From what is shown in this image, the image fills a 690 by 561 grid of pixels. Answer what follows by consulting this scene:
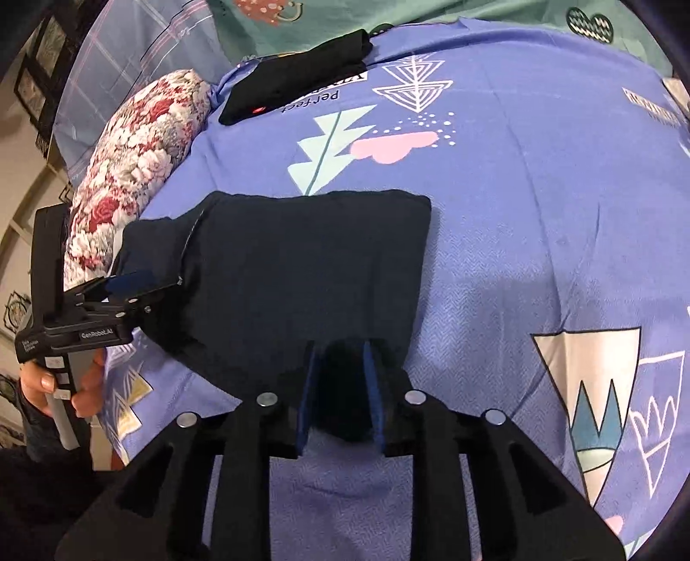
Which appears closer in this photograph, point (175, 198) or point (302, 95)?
point (302, 95)

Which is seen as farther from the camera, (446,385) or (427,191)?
(427,191)

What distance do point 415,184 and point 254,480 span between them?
21.4 cm

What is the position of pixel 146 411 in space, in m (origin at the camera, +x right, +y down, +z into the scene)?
(-0.171, 0.114, 0.166)

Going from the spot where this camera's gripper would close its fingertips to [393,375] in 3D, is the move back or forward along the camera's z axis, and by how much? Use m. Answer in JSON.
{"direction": "back", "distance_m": 0.039}

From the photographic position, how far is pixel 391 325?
0.134m

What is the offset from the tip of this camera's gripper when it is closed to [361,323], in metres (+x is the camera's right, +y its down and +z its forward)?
(0.009, -0.015, 0.008)

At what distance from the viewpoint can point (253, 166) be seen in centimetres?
31.2

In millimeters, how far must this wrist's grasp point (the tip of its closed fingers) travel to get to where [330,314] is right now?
25

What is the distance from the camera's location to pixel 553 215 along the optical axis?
141mm

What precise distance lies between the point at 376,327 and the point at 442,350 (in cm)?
3.9

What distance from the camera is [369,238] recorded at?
156mm

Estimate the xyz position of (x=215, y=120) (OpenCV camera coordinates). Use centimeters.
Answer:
(-27.8, -35.5, 45.8)

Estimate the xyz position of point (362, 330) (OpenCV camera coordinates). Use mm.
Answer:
(11, 25, 135)

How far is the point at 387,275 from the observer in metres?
0.145

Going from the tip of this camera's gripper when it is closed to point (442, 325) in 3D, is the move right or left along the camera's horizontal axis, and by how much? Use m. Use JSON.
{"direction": "right", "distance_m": 0.055}

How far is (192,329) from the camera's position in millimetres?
175

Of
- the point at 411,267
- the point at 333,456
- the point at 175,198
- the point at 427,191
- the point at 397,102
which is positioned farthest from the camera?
the point at 175,198

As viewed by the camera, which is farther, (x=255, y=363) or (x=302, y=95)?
(x=302, y=95)

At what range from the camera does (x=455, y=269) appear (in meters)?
0.154

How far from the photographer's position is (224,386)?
15.4cm

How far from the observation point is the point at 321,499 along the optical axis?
9.9 centimetres

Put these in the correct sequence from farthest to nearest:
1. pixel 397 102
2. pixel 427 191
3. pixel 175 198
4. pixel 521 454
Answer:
pixel 175 198 → pixel 397 102 → pixel 427 191 → pixel 521 454

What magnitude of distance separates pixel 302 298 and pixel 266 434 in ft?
0.311

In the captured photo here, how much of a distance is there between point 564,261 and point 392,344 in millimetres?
124

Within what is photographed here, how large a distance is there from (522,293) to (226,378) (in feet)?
0.628

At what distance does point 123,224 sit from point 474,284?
1.878 feet
